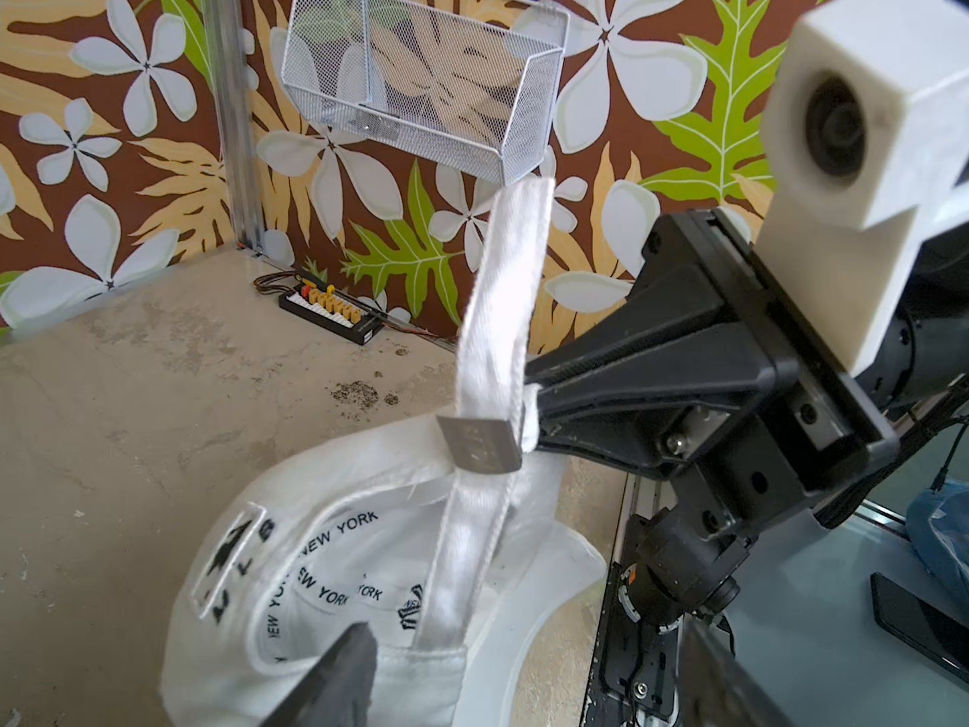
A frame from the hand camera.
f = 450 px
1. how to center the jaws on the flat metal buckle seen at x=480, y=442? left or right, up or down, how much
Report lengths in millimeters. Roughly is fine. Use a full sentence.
Centering the claw on the flat metal buckle seen at x=480, y=442 means moving it 13 millimeters left and 27 millimeters up.
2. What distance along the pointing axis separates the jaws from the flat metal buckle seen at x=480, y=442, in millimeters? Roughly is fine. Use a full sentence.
Moving straight along its axis, the tool tip reaches the level of the flat metal buckle seen at x=480, y=442 after 34 millimeters.
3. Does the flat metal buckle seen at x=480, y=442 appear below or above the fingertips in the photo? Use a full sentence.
The flat metal buckle seen at x=480, y=442 appears above the fingertips in the photo.
